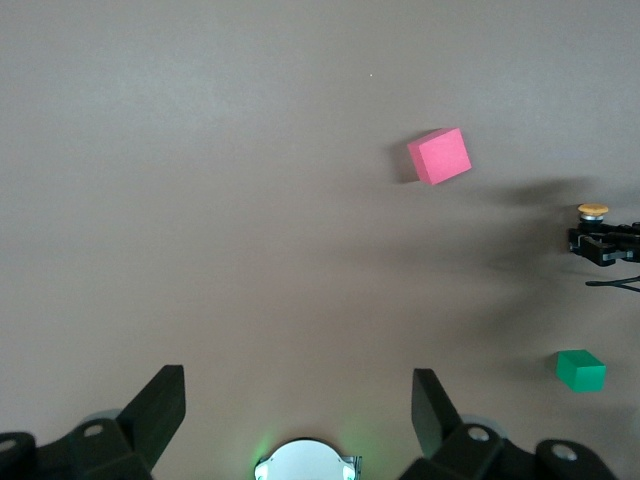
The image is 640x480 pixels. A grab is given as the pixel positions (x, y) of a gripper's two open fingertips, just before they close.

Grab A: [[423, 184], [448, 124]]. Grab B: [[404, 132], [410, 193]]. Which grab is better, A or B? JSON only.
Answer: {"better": "A", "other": "slips"}

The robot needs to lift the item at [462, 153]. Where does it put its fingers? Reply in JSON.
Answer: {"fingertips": [[425, 129], [449, 180]]}

